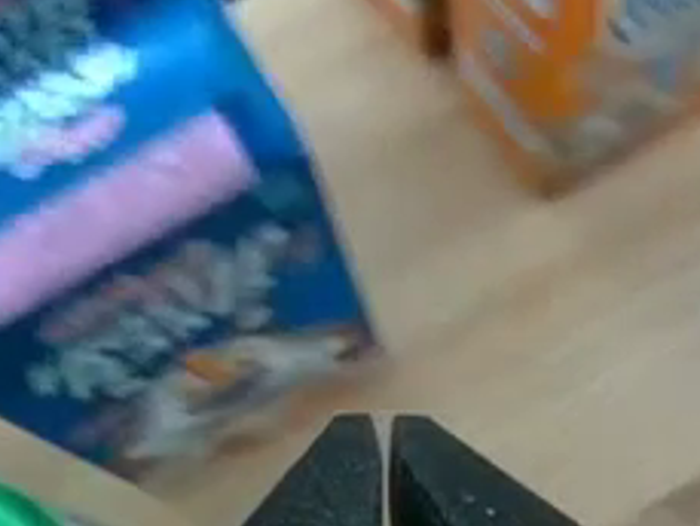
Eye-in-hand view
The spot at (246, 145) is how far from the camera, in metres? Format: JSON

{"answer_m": 0.154}

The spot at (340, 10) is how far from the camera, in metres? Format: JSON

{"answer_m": 0.313}

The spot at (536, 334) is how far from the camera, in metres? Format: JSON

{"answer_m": 0.266}

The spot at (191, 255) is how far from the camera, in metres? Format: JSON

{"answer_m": 0.163}

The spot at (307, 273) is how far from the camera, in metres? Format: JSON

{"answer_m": 0.191}

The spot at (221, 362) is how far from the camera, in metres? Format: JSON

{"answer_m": 0.205}

